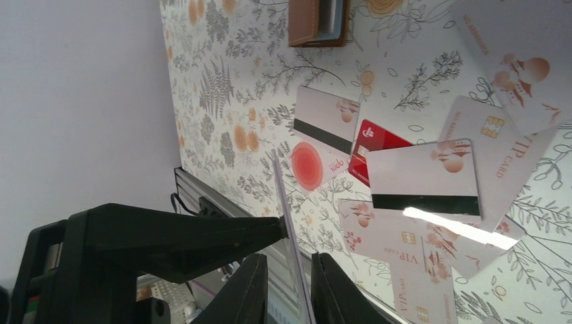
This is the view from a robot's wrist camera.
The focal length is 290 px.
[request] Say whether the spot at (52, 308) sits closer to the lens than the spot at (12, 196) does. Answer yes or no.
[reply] yes
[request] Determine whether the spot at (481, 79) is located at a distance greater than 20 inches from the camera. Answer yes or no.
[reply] no
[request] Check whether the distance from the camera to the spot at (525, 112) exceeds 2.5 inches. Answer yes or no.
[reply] yes
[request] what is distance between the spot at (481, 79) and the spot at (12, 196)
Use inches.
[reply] 32.9 inches
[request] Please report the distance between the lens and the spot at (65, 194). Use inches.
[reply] 26.2 inches
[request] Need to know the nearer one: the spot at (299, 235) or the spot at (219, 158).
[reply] the spot at (299, 235)
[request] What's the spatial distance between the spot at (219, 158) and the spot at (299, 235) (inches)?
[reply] 9.4 inches
